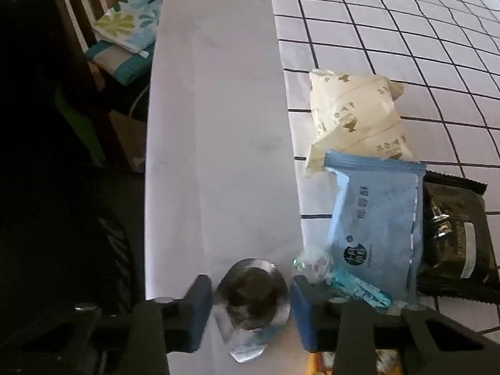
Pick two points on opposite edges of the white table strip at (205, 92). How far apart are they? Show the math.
True size ≈ 9.2 cm
Endpoints: (150, 94), (283, 90)
Apparent size = √((283 − 150)² + (94 − 90)²) = 133 px
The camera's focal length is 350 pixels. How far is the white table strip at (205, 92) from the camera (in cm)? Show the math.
Depth = focal length × true size / apparent size = 350 × 9.2 / 133 = 24.2 cm
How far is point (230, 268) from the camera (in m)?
0.177
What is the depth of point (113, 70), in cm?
57.8
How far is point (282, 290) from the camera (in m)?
0.153
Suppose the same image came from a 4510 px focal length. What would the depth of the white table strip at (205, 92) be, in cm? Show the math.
Depth = focal length × true size / apparent size = 4510 × 9.2 / 133 = 312.0 cm
